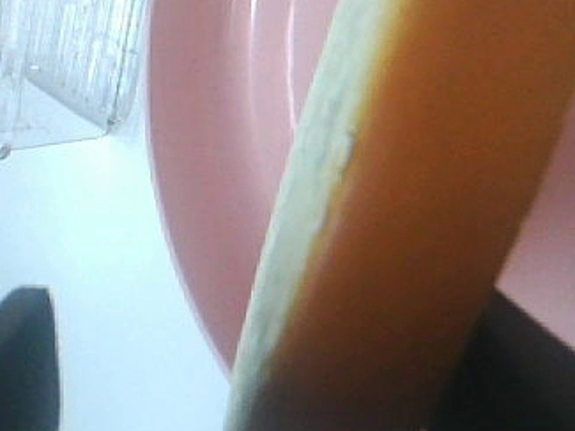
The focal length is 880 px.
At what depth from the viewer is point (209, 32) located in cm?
24.7

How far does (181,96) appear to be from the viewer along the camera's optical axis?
0.248m

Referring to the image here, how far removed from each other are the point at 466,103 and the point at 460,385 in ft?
0.121

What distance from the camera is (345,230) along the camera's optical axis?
93mm

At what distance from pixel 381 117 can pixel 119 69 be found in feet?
0.824

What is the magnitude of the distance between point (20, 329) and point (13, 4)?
0.673 feet

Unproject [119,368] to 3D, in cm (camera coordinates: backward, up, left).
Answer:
(-33.9, -5.7, 6.4)

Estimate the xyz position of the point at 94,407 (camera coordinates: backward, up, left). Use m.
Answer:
(-0.357, -0.075, 0.076)

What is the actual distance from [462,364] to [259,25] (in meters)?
0.157

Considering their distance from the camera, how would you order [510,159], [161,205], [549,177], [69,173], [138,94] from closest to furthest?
[510,159] → [549,177] → [161,205] → [138,94] → [69,173]

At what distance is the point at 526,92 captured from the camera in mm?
88

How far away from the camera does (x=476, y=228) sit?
92 millimetres

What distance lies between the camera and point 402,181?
0.091 metres

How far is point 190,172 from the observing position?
24.8cm

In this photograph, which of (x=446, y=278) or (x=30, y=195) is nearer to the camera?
(x=446, y=278)

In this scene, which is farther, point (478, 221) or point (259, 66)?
point (259, 66)

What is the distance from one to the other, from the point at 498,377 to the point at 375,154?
2.8 centimetres

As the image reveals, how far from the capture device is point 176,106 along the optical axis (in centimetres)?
24.8

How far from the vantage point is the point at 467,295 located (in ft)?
0.313

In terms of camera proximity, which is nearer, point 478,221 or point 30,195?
point 478,221

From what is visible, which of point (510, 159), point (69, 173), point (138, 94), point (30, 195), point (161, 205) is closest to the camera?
point (510, 159)

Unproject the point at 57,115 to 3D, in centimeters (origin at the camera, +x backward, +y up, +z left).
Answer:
(-33.9, 3.9, 9.0)
